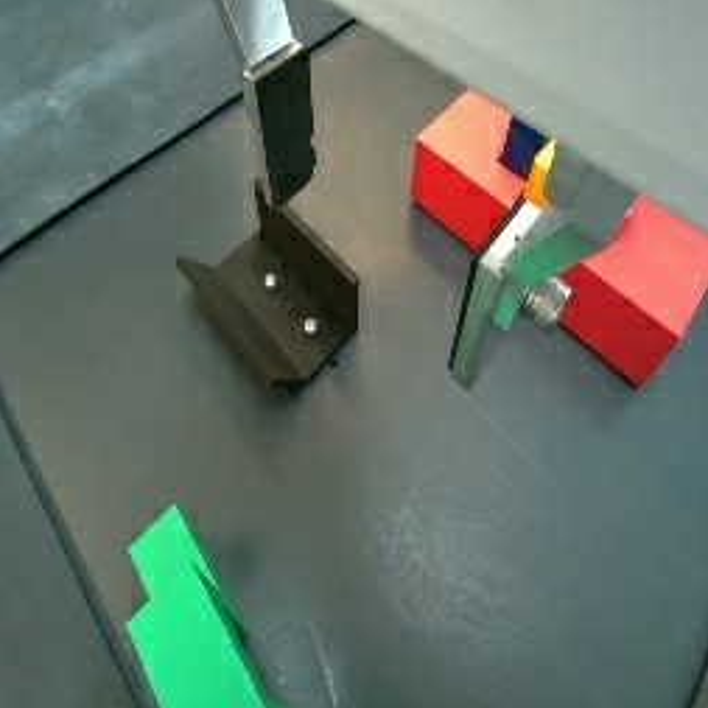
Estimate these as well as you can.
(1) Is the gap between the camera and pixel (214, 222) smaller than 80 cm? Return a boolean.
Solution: true
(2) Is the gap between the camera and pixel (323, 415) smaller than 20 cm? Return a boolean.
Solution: false
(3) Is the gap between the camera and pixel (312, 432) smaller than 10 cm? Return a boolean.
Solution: false
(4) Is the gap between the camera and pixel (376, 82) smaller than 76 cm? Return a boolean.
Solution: true
